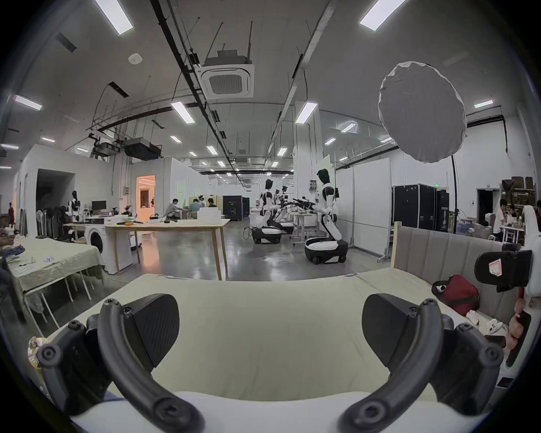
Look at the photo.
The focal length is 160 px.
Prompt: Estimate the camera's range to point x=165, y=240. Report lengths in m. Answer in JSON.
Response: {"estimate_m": 3.97}

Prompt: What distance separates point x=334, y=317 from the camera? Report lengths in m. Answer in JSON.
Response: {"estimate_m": 0.61}

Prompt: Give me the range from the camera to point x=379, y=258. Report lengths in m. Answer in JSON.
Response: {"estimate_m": 2.31}

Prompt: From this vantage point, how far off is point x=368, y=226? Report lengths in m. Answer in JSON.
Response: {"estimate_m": 2.75}

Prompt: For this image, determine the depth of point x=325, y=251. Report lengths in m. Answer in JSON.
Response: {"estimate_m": 2.38}

